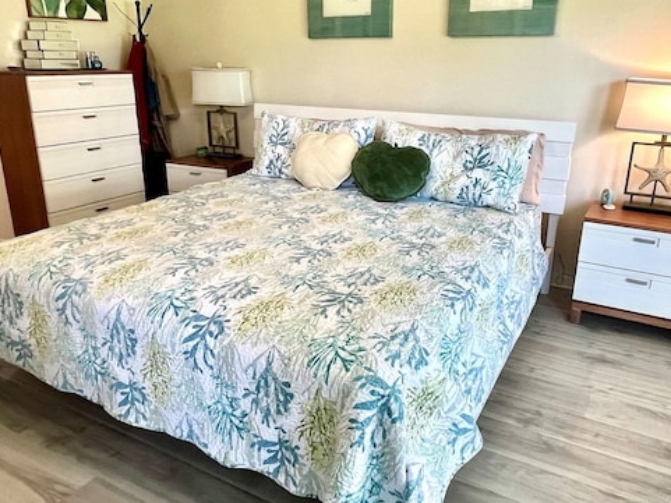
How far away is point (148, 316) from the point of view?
1.63 meters

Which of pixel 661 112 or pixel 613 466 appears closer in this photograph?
pixel 613 466

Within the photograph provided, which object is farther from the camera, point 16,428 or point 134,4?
point 134,4

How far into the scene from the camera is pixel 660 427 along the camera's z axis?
201 cm

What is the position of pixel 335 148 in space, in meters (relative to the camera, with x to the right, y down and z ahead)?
(0.00, -0.58, 2.91)

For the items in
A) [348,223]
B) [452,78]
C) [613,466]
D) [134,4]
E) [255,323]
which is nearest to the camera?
[255,323]

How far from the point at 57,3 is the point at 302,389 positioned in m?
3.59

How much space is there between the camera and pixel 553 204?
2908 mm

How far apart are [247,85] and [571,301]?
103 inches

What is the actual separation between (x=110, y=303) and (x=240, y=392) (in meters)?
0.55

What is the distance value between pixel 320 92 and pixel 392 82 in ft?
1.81

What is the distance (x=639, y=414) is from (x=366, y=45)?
2.56 metres

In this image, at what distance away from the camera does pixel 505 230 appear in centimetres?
229

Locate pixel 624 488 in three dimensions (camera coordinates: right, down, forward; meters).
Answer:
(0.95, 0.77, 1.74)

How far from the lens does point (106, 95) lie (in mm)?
3688

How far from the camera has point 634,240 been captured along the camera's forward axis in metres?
2.50

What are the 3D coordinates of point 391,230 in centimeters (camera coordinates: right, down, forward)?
(24, -9, 226)

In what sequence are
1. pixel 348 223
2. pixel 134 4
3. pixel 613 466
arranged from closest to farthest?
pixel 613 466 < pixel 348 223 < pixel 134 4

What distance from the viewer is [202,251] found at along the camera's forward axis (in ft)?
6.56

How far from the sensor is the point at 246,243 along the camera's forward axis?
2096mm

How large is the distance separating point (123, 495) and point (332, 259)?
1022 mm

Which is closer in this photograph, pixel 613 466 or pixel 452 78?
pixel 613 466

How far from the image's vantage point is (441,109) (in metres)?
3.23
